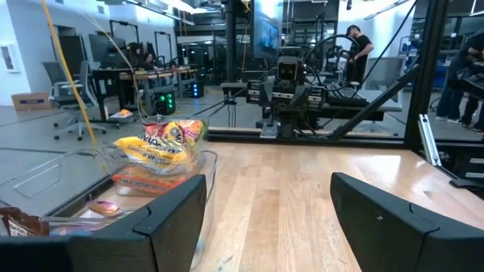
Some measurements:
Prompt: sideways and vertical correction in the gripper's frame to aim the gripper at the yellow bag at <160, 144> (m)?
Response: Left: 0.168 m, then down: 0.113 m

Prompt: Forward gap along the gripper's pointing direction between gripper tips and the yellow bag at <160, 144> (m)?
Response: Roughly 0.331 m

